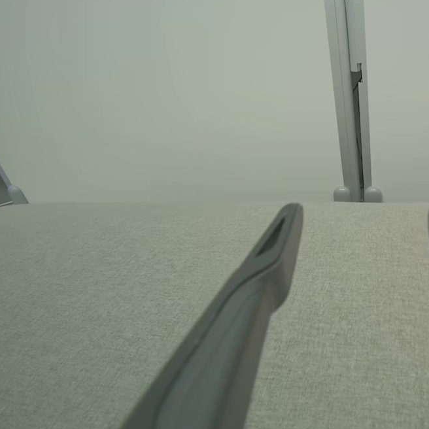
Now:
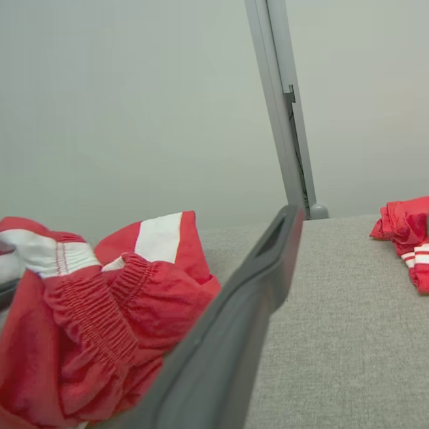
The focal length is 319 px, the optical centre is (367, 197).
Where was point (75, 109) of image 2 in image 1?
[154, 77]
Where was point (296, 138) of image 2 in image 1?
[358, 119]
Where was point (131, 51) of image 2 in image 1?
[208, 23]
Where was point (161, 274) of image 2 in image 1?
moved
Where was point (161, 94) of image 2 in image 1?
[233, 67]
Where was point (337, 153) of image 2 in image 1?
[397, 137]
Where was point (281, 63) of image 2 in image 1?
[352, 41]
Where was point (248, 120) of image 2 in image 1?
[313, 98]
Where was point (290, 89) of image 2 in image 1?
[357, 68]
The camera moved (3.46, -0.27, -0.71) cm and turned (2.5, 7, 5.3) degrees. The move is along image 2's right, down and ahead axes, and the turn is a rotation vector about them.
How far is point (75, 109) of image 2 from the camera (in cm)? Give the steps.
In image 1: (154, 77)
Lens distortion: too large to triangulate
Depth: about 60.5 cm
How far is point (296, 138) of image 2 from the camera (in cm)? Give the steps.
In image 1: (358, 119)
Lens distortion: small
With the camera's turn undone = (358, 119) rotated by (-2.5, -7, -5.3) degrees = (312, 136)
Parallax in x = 312 - 296 = 16 px
Pixels from centre = 312 - 367 = -55 px
Depth = (focal length * move right - pixels from centre * move ahead) / parallax = (319 * 3.46 - (-55) * (-0.71)) / 16 = (1103.74 - 39.05) / 16 = 1064.69 / 16 = 66.5 cm
